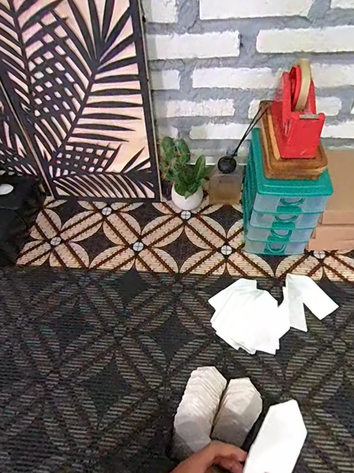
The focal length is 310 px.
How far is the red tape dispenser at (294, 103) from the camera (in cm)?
57.4
